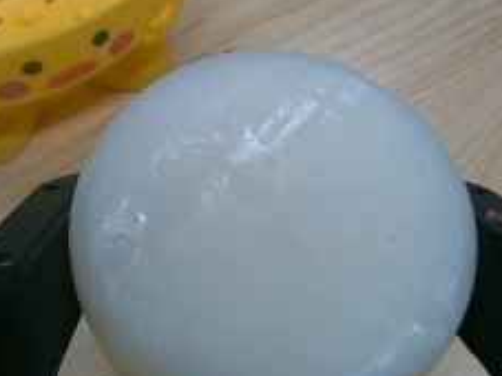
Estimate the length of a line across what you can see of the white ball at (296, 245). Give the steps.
True size ~ 6.0 cm
Edge pixels: (71, 245), (474, 245)
Size in pixels = 474 - 71 = 403 px
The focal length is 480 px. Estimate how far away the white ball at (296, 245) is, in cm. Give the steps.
Distance = focal length * true size / size in pixels = 480 * 6.0 / 403 = 7.1 cm
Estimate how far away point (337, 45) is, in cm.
20.3
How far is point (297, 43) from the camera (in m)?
0.203
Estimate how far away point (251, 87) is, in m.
0.076
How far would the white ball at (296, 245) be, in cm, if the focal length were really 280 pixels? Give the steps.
Distance = focal length * true size / size in pixels = 280 * 6.0 / 403 = 4.2 cm
